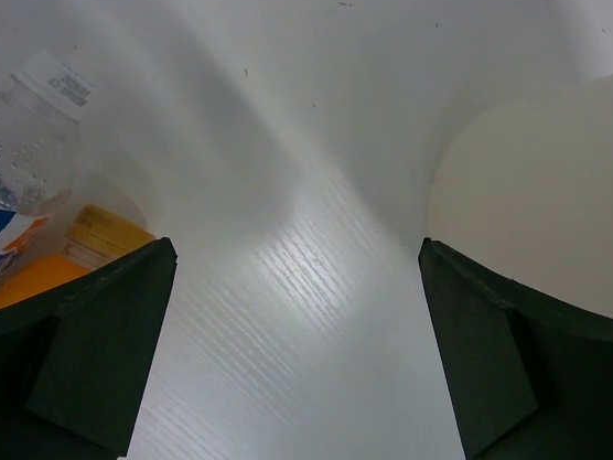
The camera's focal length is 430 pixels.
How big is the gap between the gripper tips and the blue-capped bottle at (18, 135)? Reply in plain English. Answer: The Euclidean distance from the gripper fingertips to the blue-capped bottle at (18, 135) is 12.6 centimetres.
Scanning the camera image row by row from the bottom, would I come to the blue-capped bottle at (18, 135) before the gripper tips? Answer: No.
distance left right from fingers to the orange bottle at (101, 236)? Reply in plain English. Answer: The left/right displacement of the orange bottle at (101, 236) relative to the tool tip is 9.2 centimetres left.
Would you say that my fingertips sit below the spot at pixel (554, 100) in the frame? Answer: Yes.
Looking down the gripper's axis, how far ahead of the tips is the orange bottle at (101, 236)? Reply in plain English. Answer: Along the gripper's pointing direction, the orange bottle at (101, 236) lies ahead of the fingertips by 3.3 centimetres.
